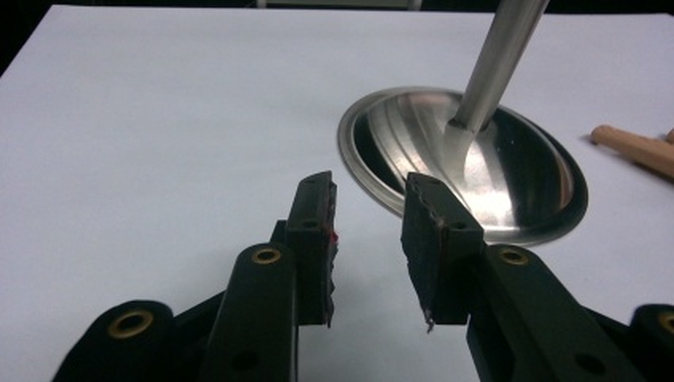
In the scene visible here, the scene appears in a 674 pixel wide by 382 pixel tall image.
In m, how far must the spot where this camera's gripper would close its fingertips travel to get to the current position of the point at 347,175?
0.069

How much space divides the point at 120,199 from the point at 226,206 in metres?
0.047

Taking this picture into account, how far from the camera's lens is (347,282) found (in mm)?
135

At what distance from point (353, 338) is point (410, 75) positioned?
0.218 metres

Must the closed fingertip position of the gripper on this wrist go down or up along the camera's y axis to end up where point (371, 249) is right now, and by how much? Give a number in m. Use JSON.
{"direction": "down", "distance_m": 0.018}

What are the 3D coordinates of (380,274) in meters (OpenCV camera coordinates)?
(0.018, 0.034, 0.139)

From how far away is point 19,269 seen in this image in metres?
0.124

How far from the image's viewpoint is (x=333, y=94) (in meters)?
0.239

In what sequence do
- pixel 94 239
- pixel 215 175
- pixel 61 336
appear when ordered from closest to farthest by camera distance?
pixel 61 336 → pixel 94 239 → pixel 215 175

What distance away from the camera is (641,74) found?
1.096 ft

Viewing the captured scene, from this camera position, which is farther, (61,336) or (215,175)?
(215,175)

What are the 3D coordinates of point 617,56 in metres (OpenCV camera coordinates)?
(0.302, -0.143, 0.365)

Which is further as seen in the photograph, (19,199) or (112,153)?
(112,153)

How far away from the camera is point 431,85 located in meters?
0.266

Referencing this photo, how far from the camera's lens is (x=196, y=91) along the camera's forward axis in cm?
22.3

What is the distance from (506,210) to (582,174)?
6.9 centimetres

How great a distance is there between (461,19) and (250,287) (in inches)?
17.13

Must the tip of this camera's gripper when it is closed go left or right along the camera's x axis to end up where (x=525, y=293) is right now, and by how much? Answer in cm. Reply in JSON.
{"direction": "right", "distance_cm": 2.3}

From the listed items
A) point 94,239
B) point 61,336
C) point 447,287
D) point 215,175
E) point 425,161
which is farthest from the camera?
point 425,161

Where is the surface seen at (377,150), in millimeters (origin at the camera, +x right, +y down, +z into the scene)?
(24, -22, 193)

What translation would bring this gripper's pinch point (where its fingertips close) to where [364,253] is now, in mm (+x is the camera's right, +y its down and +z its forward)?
(2, 20, 33)

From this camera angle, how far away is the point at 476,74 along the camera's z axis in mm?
174

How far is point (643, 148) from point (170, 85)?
0.299m

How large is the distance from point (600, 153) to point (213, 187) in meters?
0.239

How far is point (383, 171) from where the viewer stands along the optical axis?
0.593 feet

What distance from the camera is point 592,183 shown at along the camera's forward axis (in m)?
0.198

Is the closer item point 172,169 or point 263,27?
point 172,169
